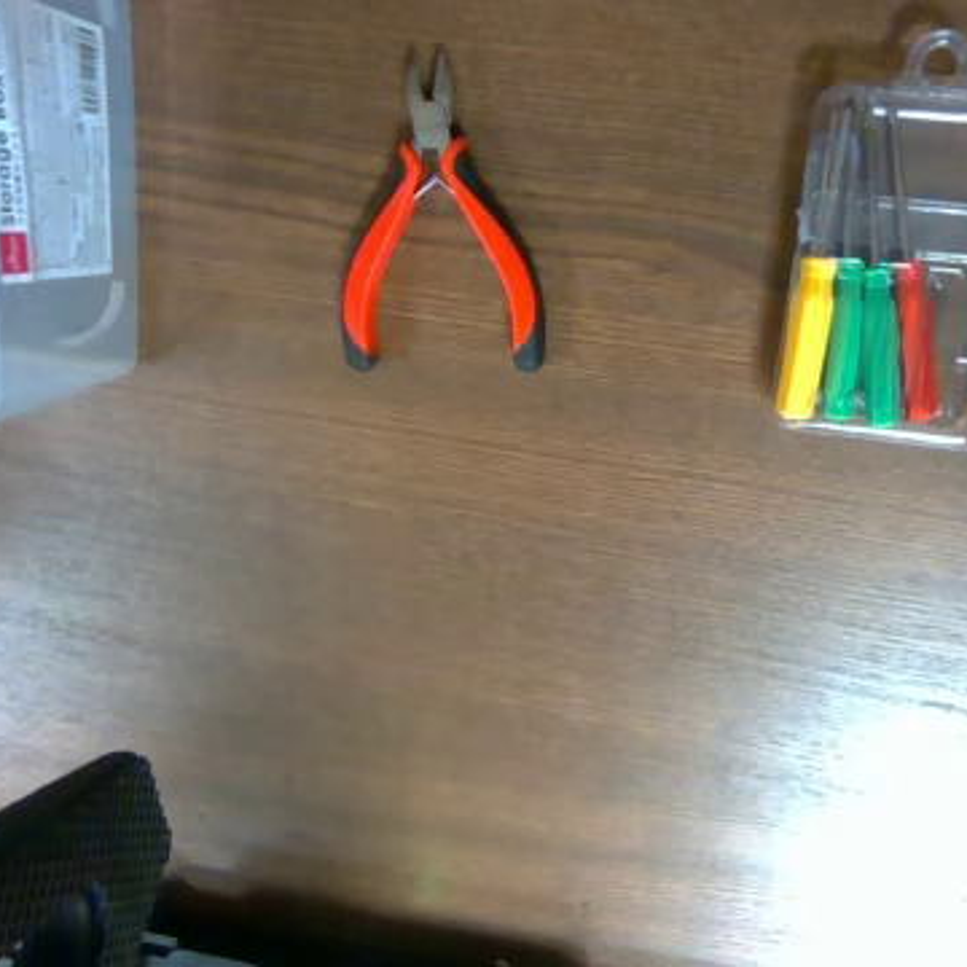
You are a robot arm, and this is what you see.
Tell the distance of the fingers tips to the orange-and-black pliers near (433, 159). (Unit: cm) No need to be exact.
Roughly 26 cm.
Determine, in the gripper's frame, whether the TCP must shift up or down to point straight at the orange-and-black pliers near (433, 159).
Up.
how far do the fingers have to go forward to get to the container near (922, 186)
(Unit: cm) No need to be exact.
Roughly 23 cm.
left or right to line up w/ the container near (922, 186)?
Right.
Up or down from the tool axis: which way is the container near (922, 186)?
Up.
